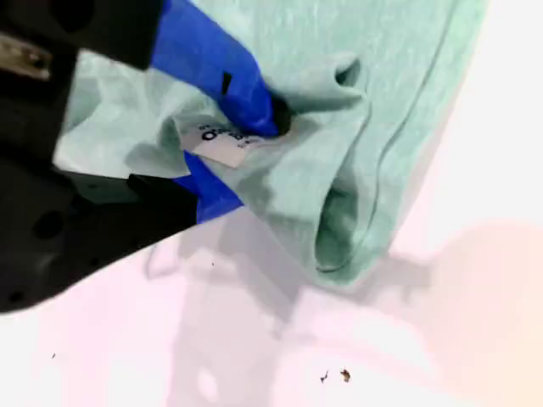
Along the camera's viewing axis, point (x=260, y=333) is 13.9 centimeters out.
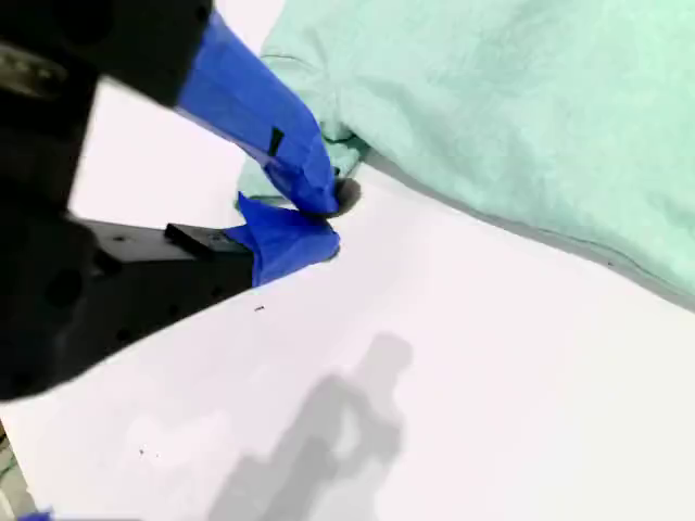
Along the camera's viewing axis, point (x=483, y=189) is 15.5 centimeters out.
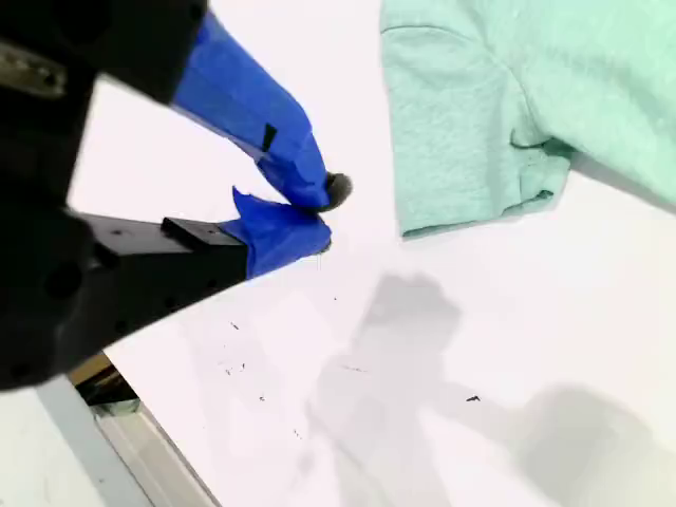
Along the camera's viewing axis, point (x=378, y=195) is 17.1 centimeters out.
